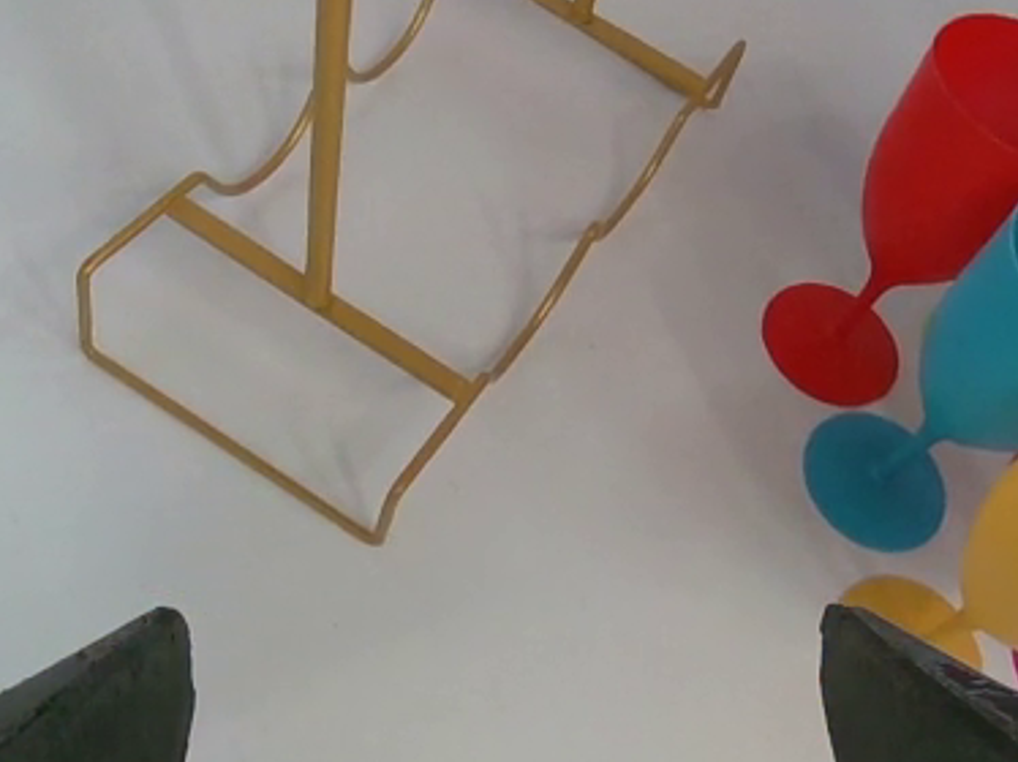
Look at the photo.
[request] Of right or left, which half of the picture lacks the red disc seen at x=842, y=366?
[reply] Left.
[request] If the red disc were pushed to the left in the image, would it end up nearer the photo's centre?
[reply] Yes.
